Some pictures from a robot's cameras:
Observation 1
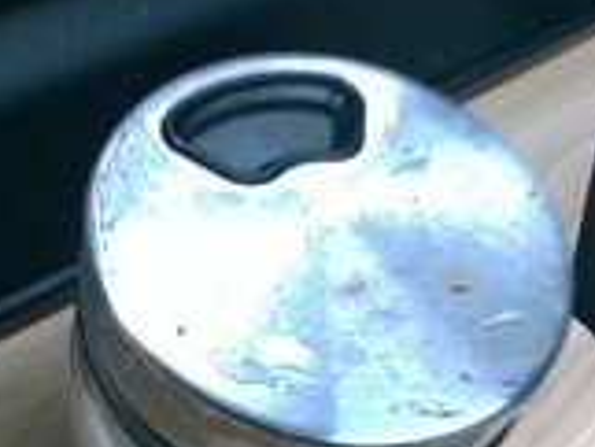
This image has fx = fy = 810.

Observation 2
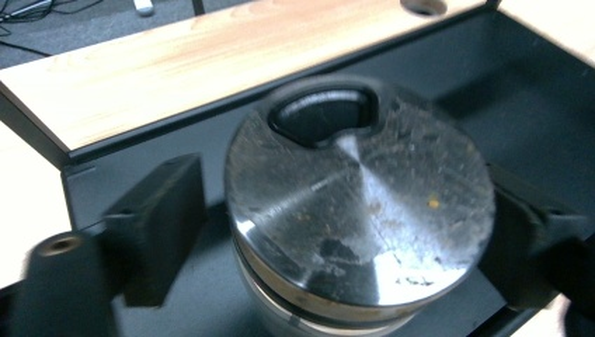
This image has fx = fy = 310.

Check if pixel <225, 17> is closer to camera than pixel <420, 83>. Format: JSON {"answer": false}
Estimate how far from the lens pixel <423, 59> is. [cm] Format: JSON {"answer_cm": 28.3}
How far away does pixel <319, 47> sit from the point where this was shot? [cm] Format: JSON {"answer_cm": 29.3}
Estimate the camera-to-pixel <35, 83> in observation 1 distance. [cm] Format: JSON {"answer_cm": 23.0}
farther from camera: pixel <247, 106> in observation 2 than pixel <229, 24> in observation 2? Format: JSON {"answer": false}
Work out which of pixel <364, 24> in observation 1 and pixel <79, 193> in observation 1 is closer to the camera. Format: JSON {"answer": "pixel <79, 193> in observation 1"}
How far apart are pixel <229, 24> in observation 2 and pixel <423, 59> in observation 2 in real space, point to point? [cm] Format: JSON {"answer_cm": 19.2}
